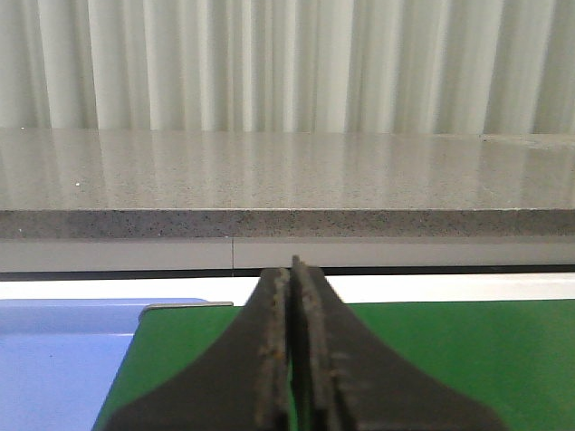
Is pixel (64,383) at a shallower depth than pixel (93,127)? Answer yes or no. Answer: Yes.
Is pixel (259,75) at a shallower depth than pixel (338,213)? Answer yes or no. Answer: No.
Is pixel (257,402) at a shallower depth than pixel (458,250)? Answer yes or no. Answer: Yes.
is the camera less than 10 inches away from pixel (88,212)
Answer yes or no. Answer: No.
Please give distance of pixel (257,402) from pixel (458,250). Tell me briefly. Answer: Close to 23.3 inches.
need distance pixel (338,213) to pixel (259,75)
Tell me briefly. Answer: Approximately 23.2 inches.
